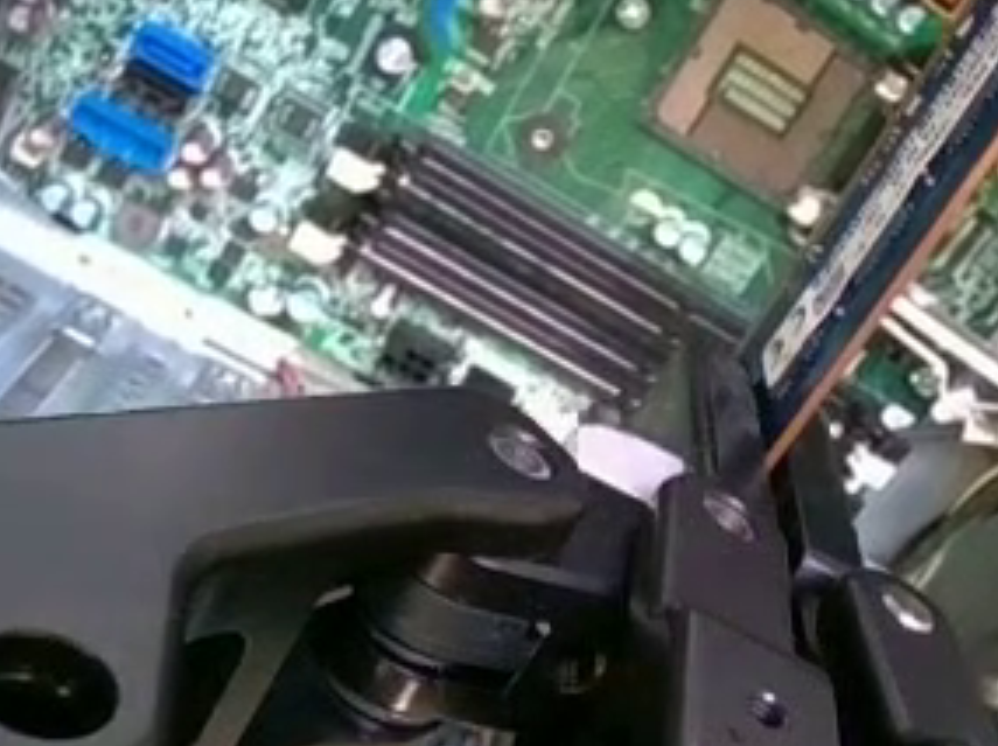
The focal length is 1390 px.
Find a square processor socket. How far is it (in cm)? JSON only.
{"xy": [754, 103], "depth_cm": 32.8}
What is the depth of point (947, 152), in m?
0.135
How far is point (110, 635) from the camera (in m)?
0.071
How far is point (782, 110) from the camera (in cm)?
32.9
